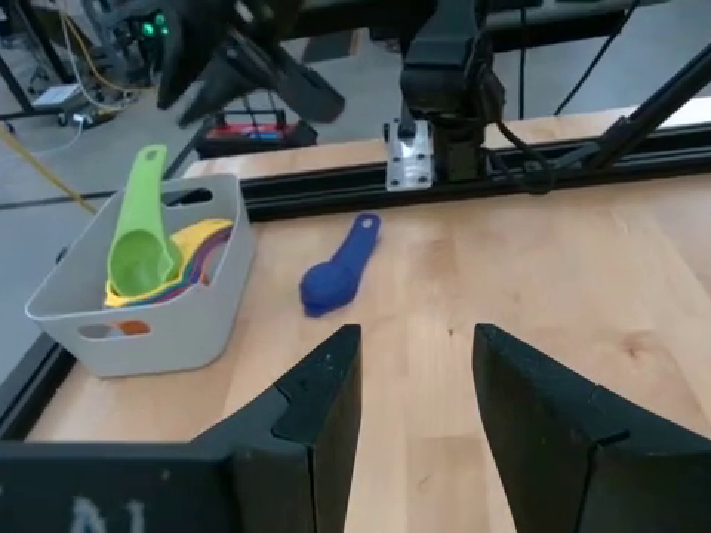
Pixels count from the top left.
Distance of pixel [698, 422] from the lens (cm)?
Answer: 28.4 cm
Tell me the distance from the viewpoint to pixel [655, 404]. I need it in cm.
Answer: 29.8 cm
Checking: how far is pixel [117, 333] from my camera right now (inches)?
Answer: 14.4 in
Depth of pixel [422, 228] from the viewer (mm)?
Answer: 490 mm
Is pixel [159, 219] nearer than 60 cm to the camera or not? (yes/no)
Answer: yes
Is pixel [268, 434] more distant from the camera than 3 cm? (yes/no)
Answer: yes
